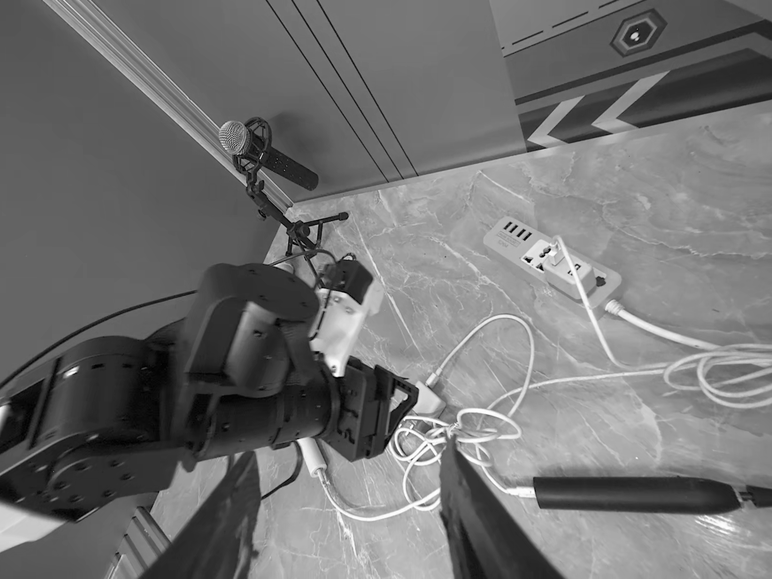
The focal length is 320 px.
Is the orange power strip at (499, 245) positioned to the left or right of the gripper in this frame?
For the orange power strip at (499, 245), it's right.
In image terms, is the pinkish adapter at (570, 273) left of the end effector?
no
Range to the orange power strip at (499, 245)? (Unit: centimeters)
About 43.3 centimetres from the camera.
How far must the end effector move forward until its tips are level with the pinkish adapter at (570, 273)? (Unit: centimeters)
23.2 centimetres in the pointing direction.
